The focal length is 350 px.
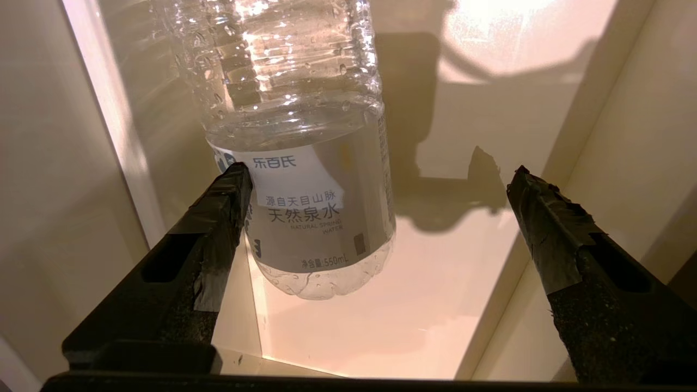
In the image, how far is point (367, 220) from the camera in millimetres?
140

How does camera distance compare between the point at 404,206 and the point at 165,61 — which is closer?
the point at 165,61

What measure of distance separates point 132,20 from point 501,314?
25.4 cm

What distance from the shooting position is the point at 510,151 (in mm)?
175

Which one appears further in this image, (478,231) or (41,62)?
(478,231)

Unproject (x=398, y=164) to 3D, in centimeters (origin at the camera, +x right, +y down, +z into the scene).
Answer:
(2.6, -1.8, 18.9)

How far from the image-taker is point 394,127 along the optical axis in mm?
177

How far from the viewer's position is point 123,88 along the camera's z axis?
12.4cm

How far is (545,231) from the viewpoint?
10.4cm

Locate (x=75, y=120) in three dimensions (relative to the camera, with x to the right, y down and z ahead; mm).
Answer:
(-93, -26, 117)

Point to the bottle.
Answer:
[304, 180]

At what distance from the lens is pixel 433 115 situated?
171mm

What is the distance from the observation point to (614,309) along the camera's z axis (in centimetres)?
7.2

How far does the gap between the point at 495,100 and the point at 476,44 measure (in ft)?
0.09

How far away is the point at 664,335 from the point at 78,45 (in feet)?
0.56

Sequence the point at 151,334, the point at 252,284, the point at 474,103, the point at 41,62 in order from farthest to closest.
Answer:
the point at 252,284
the point at 474,103
the point at 41,62
the point at 151,334

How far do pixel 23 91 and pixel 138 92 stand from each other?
35 mm

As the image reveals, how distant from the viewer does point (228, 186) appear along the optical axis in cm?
10.9
